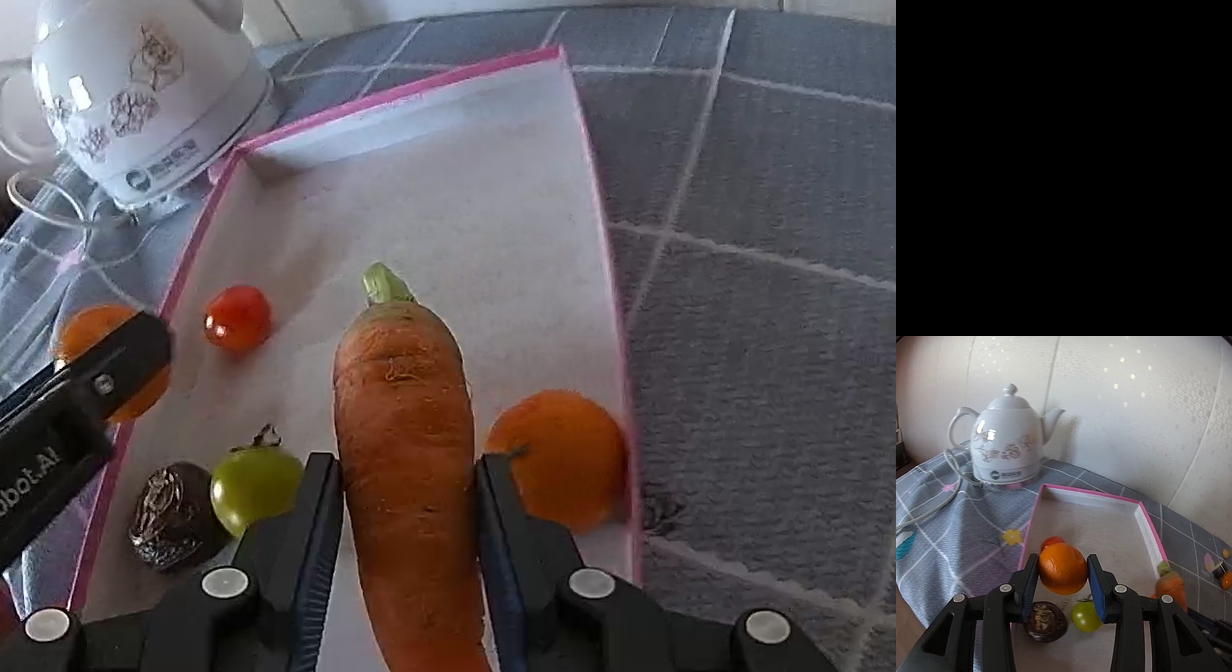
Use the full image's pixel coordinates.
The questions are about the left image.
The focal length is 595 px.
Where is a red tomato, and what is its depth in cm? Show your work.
Pixel: (237, 317)
Opposite edges: (211, 344), (265, 296)
Apparent span = √((265 - 211)² + (344 - 296)²) = 72 px
Physical span ≈ 3.2 cm
Depth = focal length × physical span / apparent span = 595 × 3.2 / 72 = 26.4 cm
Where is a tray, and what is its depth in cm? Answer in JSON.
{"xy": [419, 103], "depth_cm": 28.8}
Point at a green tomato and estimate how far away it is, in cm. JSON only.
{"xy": [255, 488], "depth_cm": 17.8}
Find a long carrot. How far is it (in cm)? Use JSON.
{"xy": [414, 488], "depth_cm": 10.8}
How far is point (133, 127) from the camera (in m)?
0.330
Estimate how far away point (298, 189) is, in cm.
32.1
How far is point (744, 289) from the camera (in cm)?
17.9
